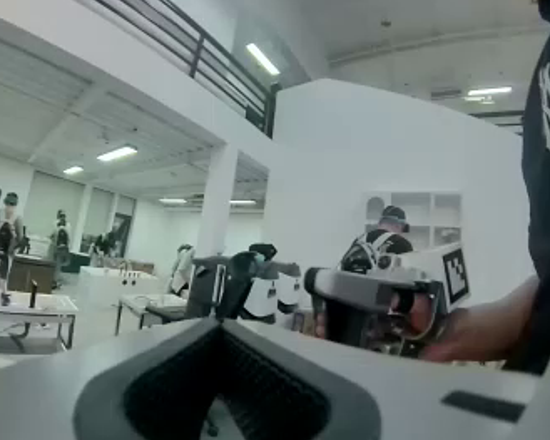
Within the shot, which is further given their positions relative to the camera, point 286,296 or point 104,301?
point 104,301

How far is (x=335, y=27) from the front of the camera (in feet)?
14.582

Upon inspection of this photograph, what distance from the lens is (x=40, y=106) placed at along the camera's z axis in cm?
219.9

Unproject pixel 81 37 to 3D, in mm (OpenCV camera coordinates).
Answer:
(-1384, -1377, 1250)

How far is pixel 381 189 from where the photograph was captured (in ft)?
8.918

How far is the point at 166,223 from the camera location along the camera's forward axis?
5.590 meters

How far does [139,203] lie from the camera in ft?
16.690

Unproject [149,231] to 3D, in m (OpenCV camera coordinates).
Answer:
(-2.862, 0.305, 5.352)

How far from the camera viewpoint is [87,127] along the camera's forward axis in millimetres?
2904

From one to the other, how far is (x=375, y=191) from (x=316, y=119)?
1.319 meters

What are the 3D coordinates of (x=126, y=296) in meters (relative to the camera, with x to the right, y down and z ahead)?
(-1.461, 0.812, 2.221)

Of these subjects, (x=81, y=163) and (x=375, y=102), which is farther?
(x=81, y=163)

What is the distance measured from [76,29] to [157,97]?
90.0cm

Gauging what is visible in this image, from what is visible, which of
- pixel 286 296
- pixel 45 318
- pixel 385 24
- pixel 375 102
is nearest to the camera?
pixel 45 318

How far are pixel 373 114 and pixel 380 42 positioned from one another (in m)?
3.319

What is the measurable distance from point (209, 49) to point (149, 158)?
219.1 centimetres

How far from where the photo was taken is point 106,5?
1486mm

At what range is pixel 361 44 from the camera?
4872 millimetres

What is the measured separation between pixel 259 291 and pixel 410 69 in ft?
19.847

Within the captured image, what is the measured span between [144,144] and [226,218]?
200.2 cm

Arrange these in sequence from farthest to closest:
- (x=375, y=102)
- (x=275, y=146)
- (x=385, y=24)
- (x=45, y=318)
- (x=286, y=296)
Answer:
(x=385, y=24), (x=275, y=146), (x=375, y=102), (x=286, y=296), (x=45, y=318)

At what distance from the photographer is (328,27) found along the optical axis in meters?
4.458
